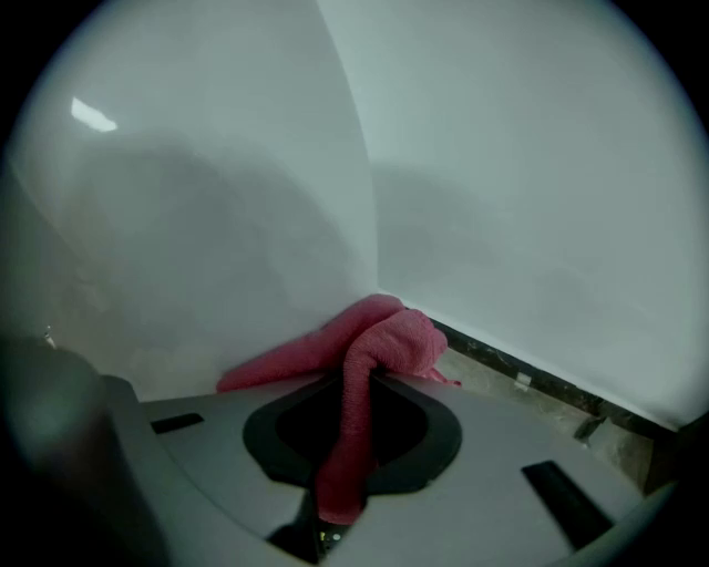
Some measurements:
**Question:** Find the distance between the point at (371, 310) and the camera.
**Answer:** I'd estimate 116 mm.

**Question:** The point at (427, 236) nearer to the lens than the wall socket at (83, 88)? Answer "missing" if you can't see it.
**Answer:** missing

**Question:** What's the depth to the point at (497, 385)?
**Answer:** Estimated at 297 mm.

**Question:** What's the depth of the pink cloth at (371, 349) in this frame? Answer "missing" if you can't see it.
**Answer:** That's 100 mm.

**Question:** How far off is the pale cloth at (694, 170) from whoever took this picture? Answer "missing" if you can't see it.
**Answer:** missing

